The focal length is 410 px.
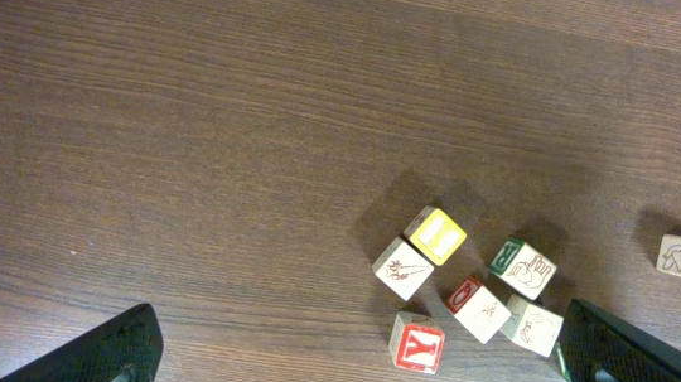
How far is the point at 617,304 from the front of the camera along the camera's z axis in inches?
12.46

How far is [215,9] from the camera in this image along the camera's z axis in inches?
12.20

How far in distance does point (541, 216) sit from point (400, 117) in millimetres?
136

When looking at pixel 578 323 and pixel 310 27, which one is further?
pixel 310 27

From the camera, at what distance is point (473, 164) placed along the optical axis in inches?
12.35

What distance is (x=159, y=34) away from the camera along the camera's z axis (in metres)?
0.310

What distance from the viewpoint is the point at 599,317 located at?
0.268 ft

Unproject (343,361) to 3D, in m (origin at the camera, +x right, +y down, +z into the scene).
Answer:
(0.003, 0.129, 0.315)

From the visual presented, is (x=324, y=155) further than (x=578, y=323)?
Yes

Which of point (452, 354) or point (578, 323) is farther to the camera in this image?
point (452, 354)

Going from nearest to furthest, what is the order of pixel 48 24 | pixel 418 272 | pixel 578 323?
pixel 578 323 < pixel 418 272 < pixel 48 24

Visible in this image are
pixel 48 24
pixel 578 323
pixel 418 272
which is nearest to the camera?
pixel 578 323

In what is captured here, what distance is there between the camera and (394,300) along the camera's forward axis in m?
0.315

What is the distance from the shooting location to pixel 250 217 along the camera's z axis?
1.024ft

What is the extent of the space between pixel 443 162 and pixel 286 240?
0.439 feet

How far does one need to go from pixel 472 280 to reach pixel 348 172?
0.123 metres

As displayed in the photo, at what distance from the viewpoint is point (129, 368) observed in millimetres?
86

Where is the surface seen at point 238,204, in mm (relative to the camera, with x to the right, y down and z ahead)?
(-75, 10, 312)

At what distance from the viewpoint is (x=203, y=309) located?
313 mm

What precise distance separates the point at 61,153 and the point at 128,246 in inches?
3.31

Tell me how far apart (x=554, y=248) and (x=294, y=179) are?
21.1 cm

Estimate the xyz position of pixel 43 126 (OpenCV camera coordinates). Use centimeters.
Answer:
(-21.7, -4.7, 31.0)

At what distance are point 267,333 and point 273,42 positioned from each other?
0.721 feet
